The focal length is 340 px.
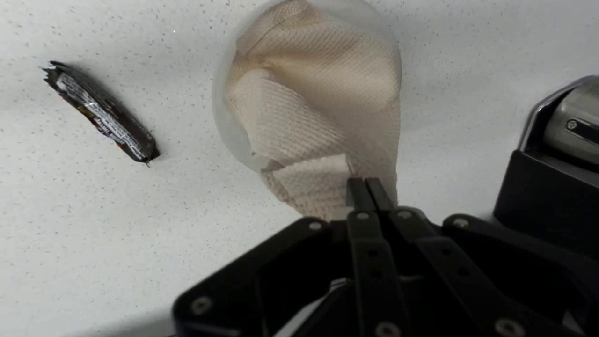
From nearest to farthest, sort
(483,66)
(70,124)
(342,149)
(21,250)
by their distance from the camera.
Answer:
(342,149) → (70,124) → (21,250) → (483,66)

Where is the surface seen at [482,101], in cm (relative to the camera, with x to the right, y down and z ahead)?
(27.7, -10.3, 52.4)

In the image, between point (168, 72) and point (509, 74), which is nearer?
point (168, 72)

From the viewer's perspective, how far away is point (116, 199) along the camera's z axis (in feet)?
1.428

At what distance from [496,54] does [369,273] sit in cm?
50.7

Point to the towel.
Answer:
(346, 84)

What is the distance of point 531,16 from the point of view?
18.36 inches

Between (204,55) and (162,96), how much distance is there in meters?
0.066

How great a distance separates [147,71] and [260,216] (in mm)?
256

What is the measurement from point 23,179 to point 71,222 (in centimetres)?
7.7

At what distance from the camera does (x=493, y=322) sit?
0.071 metres

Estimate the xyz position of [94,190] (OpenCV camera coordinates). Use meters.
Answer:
(-0.252, 0.026, 0.419)

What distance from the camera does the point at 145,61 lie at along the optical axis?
14.08 inches

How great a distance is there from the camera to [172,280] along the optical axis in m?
0.543

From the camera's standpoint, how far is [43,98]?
34.9cm

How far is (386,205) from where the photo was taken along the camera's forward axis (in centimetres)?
13.8

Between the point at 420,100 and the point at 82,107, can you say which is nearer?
the point at 82,107

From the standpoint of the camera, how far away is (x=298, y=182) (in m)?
0.170
